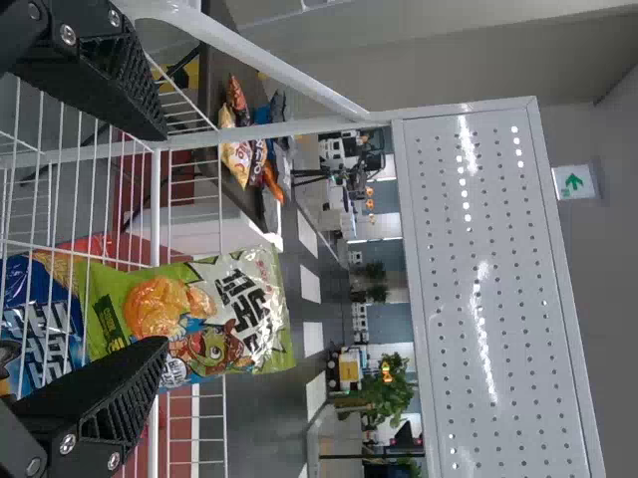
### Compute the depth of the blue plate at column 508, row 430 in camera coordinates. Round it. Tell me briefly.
This image doesn't seem to have a blue plate in it.

